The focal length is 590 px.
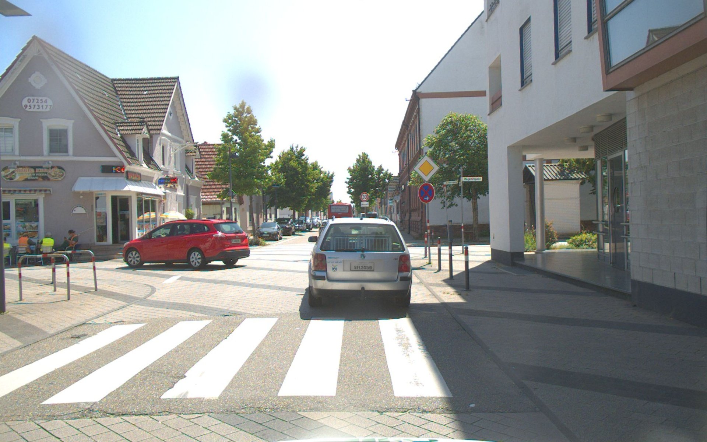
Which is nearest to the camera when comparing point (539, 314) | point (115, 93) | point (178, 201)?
point (539, 314)

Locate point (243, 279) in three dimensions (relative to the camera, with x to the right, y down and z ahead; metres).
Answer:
(-2.83, 1.45, 14.57)

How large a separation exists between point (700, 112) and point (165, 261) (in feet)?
51.8

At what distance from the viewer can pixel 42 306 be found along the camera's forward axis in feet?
36.7

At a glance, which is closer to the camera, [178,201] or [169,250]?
[169,250]

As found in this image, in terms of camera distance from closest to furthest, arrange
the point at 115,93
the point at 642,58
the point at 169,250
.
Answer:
the point at 642,58 < the point at 169,250 < the point at 115,93

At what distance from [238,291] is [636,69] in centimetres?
826

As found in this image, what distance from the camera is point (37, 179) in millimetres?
25917

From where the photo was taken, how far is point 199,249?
713 inches

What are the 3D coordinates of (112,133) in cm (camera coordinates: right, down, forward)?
(-1135, -365, 2732)

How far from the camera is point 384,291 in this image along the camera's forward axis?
353 inches

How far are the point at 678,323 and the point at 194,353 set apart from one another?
232 inches

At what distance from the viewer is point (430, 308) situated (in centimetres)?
979

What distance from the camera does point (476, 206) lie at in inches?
1318

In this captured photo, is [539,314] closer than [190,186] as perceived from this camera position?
Yes

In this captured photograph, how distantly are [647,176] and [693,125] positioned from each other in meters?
1.31

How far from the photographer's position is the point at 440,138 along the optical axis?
3280 centimetres

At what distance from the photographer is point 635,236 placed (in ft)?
29.7

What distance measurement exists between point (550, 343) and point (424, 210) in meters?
33.6

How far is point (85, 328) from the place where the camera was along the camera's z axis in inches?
348

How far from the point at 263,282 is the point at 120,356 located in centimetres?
719

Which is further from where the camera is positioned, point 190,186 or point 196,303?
point 190,186

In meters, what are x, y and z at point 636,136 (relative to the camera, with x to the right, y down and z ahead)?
(4.16, -1.16, 8.94)
